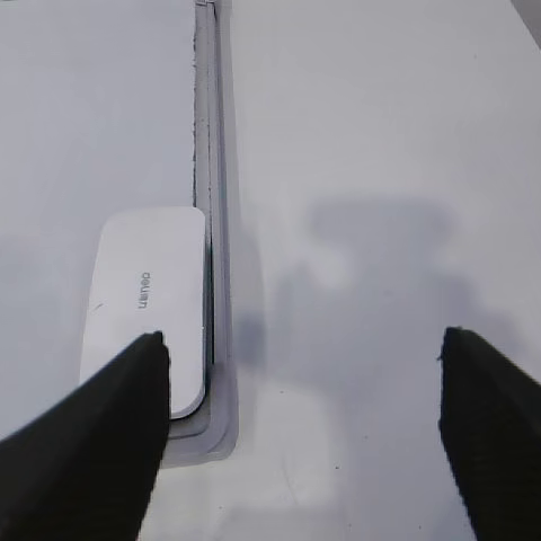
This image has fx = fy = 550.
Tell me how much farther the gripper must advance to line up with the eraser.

About 159mm.

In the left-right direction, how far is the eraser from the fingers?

Left: 81mm.

